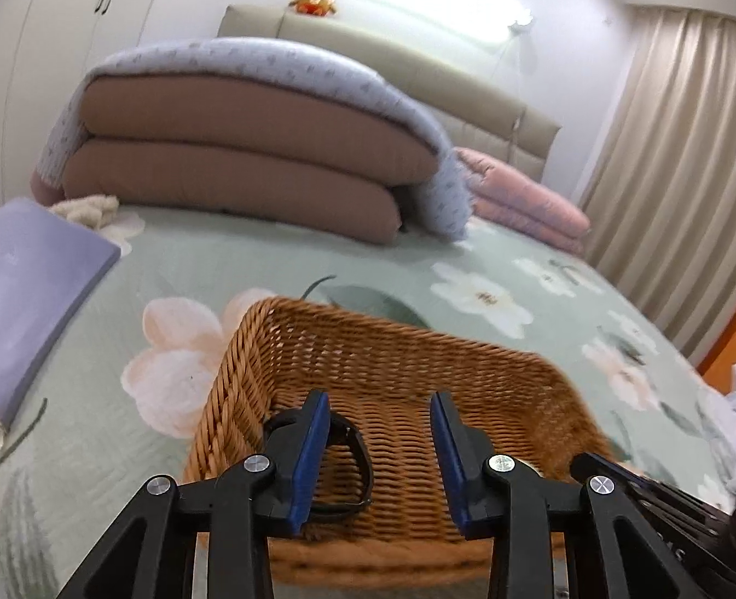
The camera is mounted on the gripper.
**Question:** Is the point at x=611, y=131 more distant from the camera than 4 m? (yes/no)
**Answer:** No.

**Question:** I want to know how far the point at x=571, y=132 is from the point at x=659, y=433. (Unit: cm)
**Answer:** 209.2 cm.

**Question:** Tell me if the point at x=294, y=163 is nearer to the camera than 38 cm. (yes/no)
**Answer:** No.

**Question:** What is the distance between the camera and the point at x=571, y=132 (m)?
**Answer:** 1.728 m.

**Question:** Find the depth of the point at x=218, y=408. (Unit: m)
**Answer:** 0.151 m.

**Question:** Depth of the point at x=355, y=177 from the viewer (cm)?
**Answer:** 54.7 cm.

